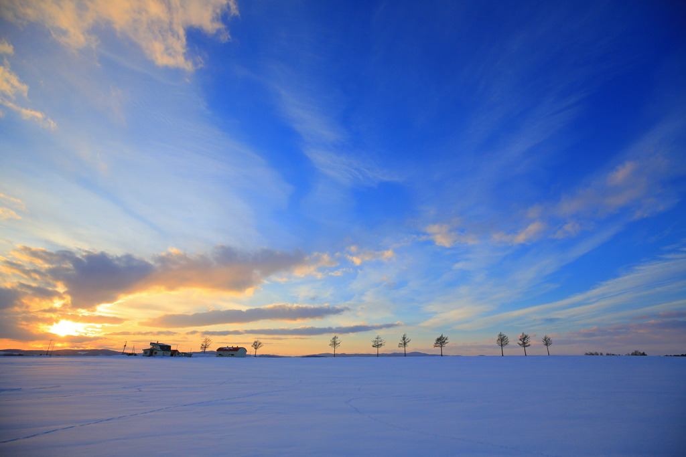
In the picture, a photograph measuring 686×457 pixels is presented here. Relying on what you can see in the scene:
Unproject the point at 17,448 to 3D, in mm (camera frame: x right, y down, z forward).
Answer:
(-7496, 5080, 6809)

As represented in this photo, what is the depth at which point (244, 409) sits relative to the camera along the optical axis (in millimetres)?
12273

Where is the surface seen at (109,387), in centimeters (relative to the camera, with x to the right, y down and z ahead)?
(-1478, 1005, 1870)

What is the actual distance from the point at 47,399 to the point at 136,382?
29.3ft

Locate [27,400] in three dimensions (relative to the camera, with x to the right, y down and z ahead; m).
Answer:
(-14.16, 7.72, 13.24)

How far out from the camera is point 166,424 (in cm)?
938

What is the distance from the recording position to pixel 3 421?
30.1 ft

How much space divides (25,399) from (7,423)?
20.4 ft

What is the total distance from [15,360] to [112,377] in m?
60.9

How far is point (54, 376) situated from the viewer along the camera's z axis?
2509cm

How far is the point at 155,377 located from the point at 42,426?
20.4 metres

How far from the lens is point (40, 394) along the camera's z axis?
593 inches

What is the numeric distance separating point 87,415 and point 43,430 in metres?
2.34

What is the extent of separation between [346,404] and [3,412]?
12848 mm

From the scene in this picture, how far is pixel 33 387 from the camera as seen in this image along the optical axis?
688 inches

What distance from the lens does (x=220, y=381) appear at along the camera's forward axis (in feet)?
80.9

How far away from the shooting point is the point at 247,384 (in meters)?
22.5

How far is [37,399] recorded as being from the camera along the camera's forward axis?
1367 cm
